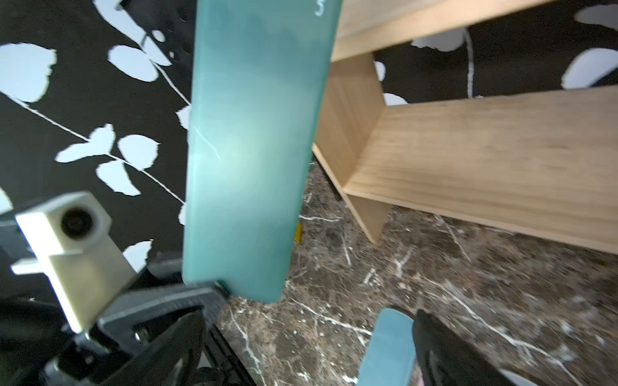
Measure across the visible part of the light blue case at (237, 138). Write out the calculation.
Real size ≈ 6.6 cm
Endpoints: (189, 129), (310, 152)
Size in pixels = √((310 - 189)² + (152 - 129)²) = 123 px
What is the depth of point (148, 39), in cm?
49.6
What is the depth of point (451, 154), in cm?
32.0
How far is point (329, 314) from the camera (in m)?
0.493
